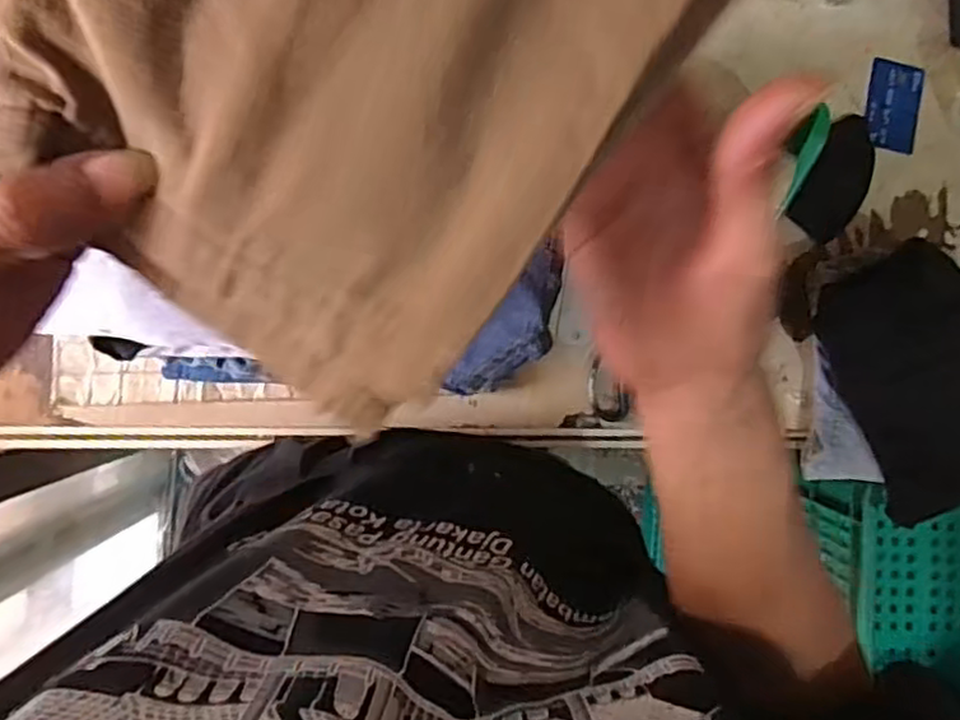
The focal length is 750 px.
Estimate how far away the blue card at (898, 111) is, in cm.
70.0
